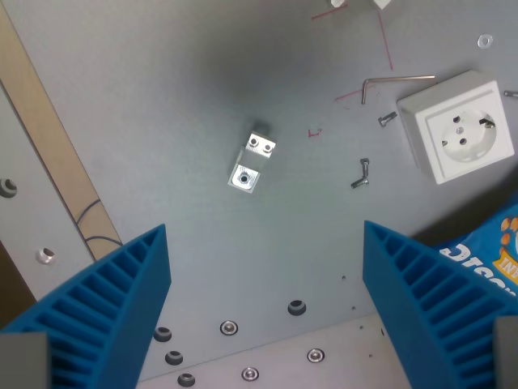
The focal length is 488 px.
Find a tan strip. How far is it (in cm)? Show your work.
Pixel: (44, 130)
Opposite edges: (29, 139), (61, 124)
Size in the image = √((61 - 29)² + (139 - 124)²) = 35 px
Actual size ≈ 2.4 cm
Depth = focal length · actual size / size in the image = 488 · 2.4 / 35 = 33.5 cm
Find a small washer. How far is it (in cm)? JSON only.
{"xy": [485, 40], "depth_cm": 31.3}
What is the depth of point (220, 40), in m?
0.31
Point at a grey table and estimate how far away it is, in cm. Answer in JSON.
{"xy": [162, 122], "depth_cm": 32.6}
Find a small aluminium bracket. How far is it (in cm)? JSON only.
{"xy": [251, 160], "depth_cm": 32.7}
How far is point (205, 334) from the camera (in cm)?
39.7
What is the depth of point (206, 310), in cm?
38.8
